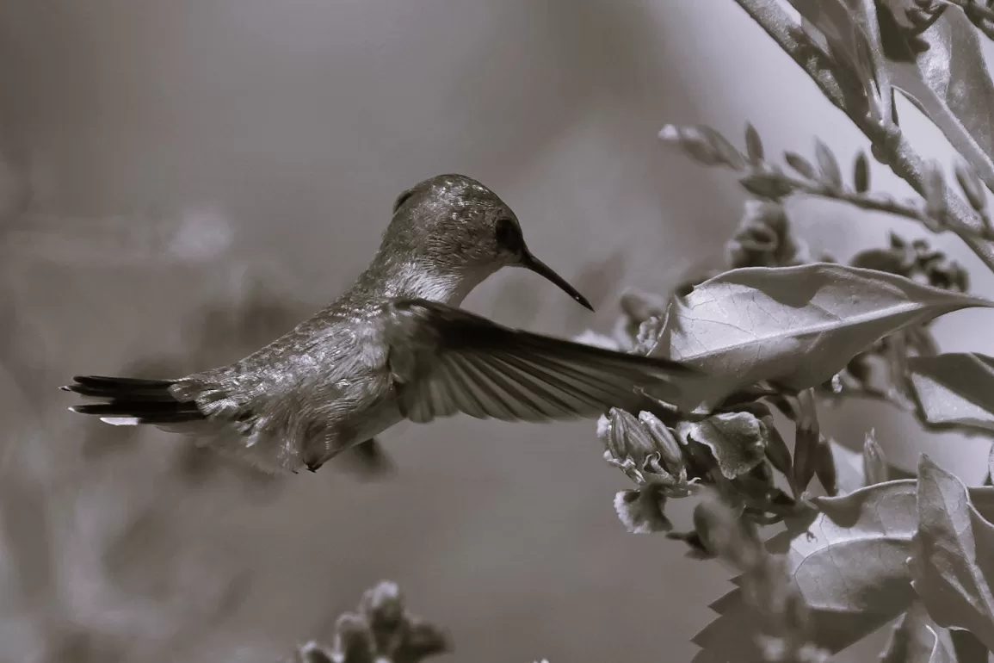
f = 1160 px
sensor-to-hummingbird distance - 17 cm.
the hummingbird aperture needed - 4 cm.
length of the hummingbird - 9 cm.
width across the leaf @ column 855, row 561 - 2 cm.
